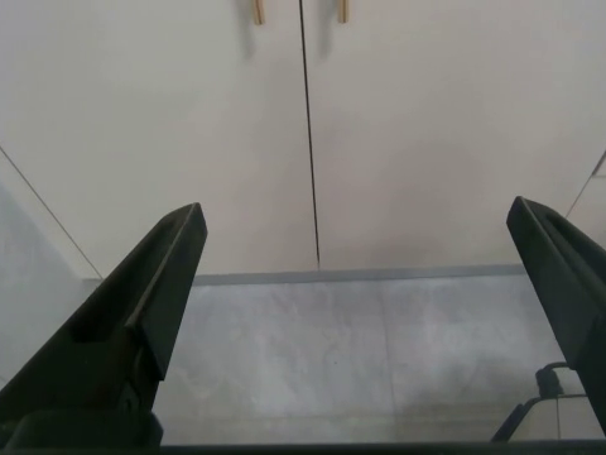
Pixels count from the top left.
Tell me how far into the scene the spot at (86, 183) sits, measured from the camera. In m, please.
0.564 metres.

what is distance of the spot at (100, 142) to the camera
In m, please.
0.514 metres.

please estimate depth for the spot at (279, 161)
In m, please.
0.541 metres.

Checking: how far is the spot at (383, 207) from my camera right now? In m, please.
0.613 metres.

